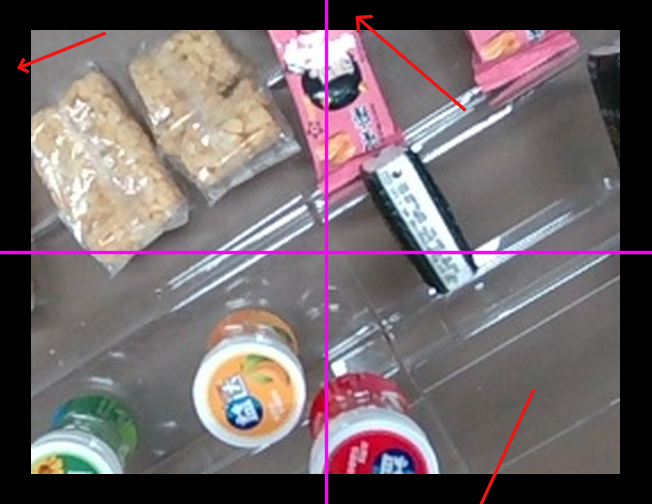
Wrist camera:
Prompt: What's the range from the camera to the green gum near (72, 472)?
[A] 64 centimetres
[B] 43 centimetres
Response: B

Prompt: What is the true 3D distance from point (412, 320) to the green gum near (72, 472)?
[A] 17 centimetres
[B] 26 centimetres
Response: B

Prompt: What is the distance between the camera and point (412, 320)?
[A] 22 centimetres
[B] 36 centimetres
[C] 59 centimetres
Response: C

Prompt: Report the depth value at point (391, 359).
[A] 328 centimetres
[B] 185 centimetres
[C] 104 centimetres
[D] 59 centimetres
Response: D

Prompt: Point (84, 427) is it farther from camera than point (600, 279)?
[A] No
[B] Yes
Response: A

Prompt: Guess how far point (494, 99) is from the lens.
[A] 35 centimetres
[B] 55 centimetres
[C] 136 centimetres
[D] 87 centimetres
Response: B

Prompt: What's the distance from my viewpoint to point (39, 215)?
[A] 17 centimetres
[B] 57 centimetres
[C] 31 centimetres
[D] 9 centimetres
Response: B

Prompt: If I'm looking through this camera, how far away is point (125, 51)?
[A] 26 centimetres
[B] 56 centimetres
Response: B

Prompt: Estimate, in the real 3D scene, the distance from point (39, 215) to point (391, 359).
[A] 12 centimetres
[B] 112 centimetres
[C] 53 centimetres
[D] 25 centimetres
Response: D

